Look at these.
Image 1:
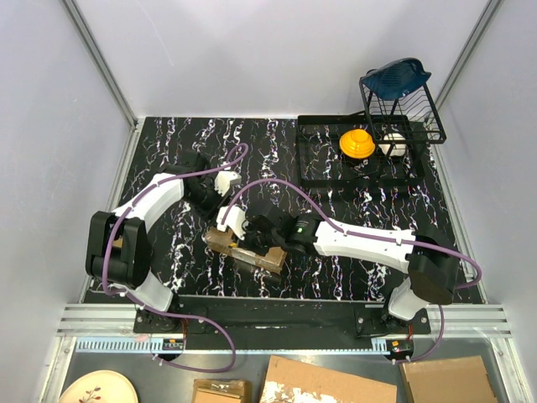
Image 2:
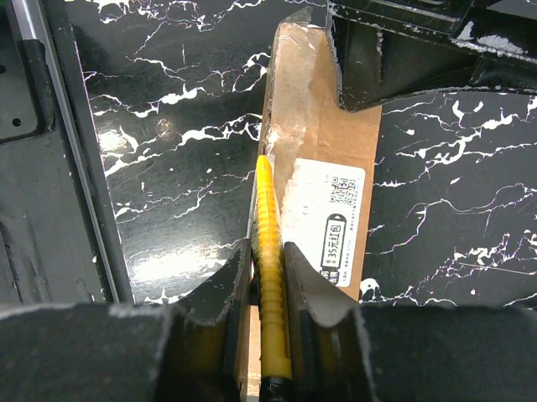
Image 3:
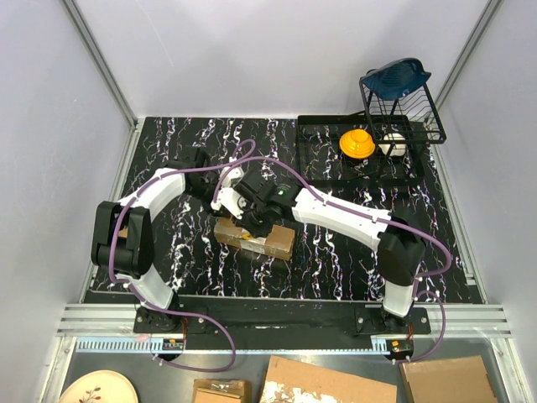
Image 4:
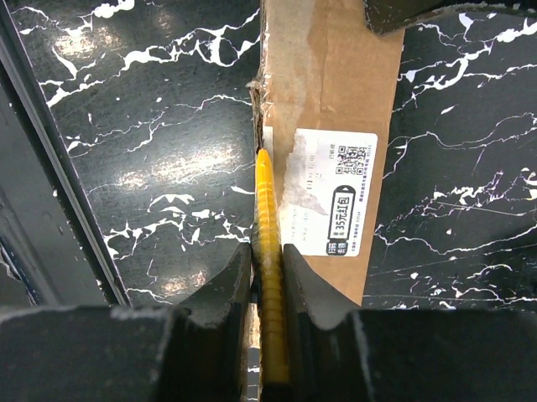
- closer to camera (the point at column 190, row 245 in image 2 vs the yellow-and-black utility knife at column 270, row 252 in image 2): the yellow-and-black utility knife at column 270, row 252 in image 2
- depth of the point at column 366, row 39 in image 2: 14.9 cm
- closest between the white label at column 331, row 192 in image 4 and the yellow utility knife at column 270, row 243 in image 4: the yellow utility knife
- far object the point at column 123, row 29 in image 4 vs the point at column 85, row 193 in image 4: the point at column 85, row 193 in image 4
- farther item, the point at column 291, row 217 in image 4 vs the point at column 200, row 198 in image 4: the point at column 200, row 198 in image 4
